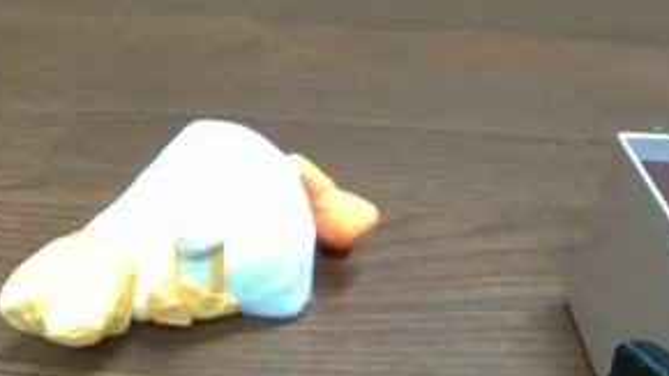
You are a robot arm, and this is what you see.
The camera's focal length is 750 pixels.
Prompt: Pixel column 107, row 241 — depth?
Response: 29.8 cm

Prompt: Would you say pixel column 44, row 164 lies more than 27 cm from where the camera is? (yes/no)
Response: yes

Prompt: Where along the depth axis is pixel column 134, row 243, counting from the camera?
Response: 30.0 cm

